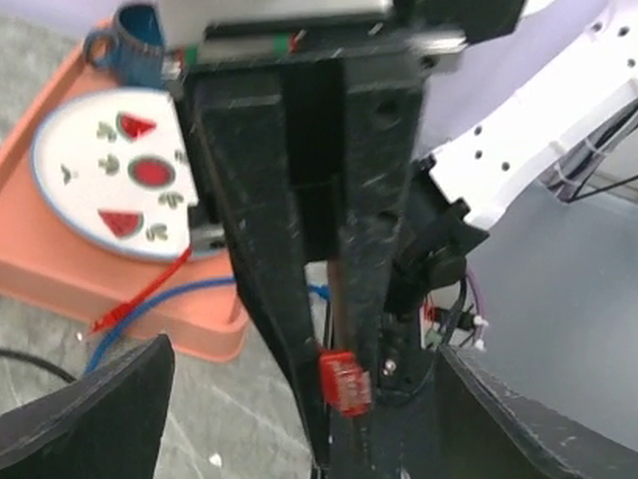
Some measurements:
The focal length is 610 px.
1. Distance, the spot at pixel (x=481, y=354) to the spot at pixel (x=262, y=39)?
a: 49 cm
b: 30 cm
a
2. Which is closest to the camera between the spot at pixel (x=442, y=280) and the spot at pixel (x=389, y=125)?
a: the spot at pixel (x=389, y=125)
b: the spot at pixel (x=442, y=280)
a
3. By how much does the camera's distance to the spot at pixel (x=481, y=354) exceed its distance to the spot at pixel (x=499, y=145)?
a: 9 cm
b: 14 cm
b
